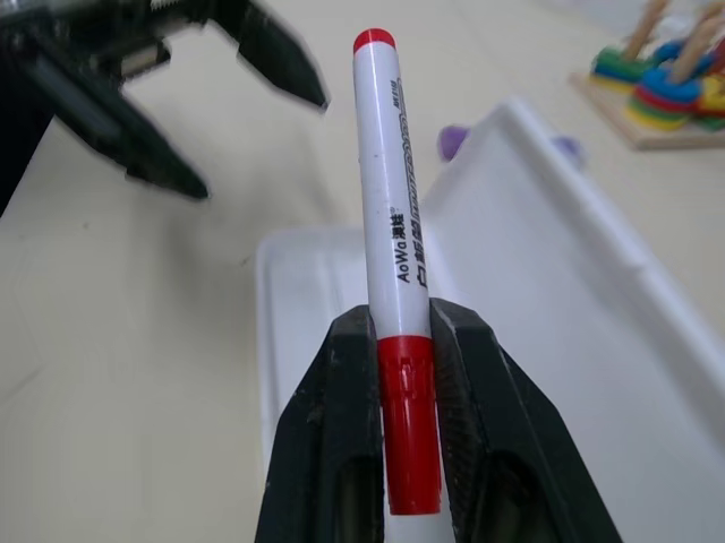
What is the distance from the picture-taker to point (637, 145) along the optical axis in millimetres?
376

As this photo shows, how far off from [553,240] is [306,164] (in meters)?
0.188

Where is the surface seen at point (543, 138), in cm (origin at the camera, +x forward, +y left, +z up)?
(17.9, -7.5, 5.4)

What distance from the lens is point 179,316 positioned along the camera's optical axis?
0.727 ft

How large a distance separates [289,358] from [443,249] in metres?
0.098

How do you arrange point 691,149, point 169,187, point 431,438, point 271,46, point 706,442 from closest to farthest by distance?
point 431,438 → point 706,442 → point 169,187 → point 271,46 → point 691,149

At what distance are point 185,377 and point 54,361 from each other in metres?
0.060

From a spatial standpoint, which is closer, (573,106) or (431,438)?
(431,438)

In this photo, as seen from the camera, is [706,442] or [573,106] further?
[573,106]

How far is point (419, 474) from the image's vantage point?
8.2 centimetres

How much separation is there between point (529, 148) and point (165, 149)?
5.53 inches

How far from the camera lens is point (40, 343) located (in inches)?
8.14

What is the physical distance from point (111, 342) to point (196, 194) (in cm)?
10.4

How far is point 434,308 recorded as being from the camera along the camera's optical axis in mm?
93

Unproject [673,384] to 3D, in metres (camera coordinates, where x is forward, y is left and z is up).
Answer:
(0.128, -0.092, -0.033)

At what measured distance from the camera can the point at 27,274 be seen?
0.232 m

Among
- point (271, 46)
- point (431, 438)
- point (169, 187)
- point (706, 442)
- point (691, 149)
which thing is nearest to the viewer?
point (431, 438)

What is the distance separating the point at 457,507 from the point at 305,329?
0.504ft

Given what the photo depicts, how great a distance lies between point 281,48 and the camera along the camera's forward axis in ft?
0.647

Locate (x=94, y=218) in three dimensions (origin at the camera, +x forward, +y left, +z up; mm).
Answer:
(260, 154, 31)

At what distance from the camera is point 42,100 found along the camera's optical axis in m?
0.143

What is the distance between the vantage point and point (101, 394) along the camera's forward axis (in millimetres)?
193

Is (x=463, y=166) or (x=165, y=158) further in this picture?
(x=463, y=166)
